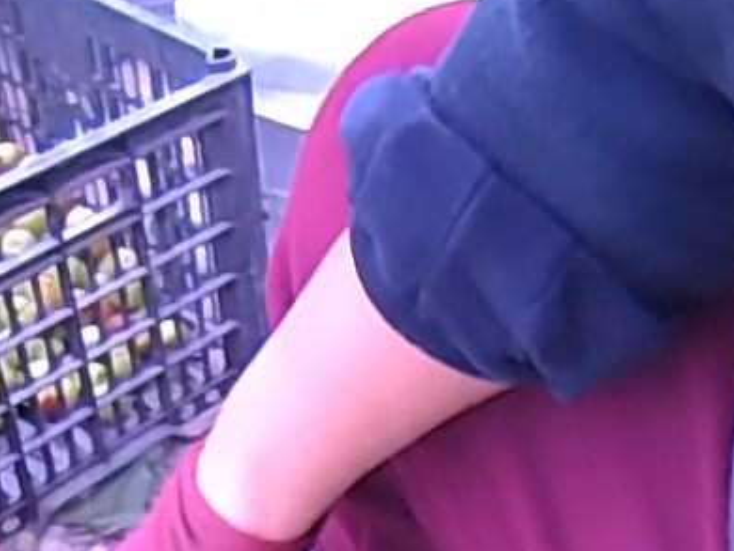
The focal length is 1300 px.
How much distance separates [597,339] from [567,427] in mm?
52

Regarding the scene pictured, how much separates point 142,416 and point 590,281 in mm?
708

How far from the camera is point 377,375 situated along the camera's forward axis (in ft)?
1.303

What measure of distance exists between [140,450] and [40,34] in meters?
0.364

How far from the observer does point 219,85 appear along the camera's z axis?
888 mm

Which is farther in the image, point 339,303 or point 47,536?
point 47,536

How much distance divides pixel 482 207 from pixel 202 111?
0.569 m

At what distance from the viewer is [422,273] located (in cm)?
36.2

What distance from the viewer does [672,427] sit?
1.298 ft

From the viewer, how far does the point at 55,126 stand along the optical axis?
1145 mm

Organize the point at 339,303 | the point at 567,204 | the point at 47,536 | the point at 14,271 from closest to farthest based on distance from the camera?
1. the point at 567,204
2. the point at 339,303
3. the point at 14,271
4. the point at 47,536

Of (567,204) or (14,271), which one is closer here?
(567,204)

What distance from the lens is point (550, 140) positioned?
0.343 metres

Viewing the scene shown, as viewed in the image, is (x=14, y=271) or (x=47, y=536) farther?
(x=47, y=536)

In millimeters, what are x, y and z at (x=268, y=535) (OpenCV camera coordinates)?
(-32, 83, 413)

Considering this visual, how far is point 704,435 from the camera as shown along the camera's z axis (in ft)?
1.293

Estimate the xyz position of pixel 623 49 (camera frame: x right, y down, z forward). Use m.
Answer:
(0.065, -0.057, 0.335)

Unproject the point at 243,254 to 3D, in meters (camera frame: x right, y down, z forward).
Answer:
(-0.094, -0.016, 0.990)

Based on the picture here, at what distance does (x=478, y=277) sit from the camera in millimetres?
354

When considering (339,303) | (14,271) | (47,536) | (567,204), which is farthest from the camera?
(47,536)

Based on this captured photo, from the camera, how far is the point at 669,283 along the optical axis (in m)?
0.366

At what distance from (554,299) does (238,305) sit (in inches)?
26.73
